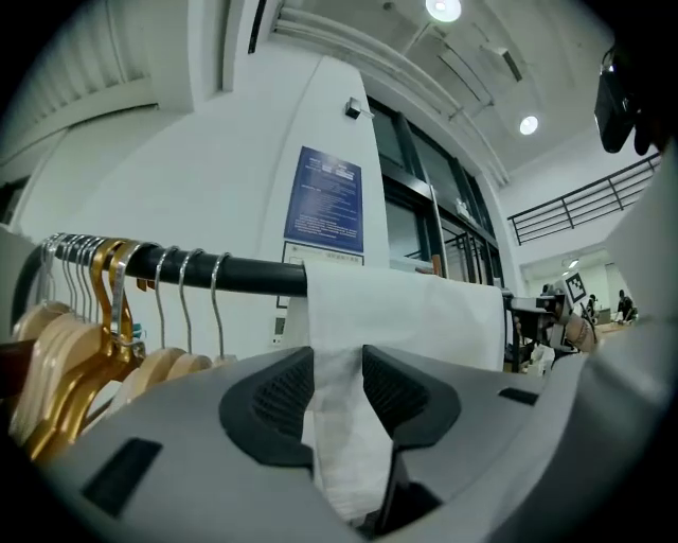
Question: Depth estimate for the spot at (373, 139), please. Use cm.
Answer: roughly 84.6 centimeters

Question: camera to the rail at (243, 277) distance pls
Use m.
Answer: roughly 0.098 meters

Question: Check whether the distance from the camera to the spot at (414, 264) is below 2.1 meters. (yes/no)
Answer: yes

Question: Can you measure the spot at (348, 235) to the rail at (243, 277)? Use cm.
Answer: roughly 52.5 centimeters

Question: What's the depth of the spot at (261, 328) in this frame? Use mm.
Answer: roughly 414 millimeters

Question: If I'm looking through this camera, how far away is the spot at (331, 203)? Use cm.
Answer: roughly 59.2 centimeters

